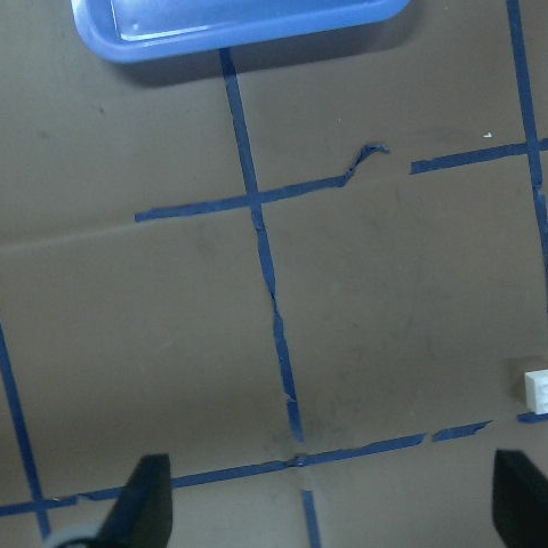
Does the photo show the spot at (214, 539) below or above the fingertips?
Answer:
Below
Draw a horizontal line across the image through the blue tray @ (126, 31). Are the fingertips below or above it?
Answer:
Below
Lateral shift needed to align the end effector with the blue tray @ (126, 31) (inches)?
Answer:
5.8 in left
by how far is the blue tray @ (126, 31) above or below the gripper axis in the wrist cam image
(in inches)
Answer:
8.8 in up
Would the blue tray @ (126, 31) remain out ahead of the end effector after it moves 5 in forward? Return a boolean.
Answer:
True
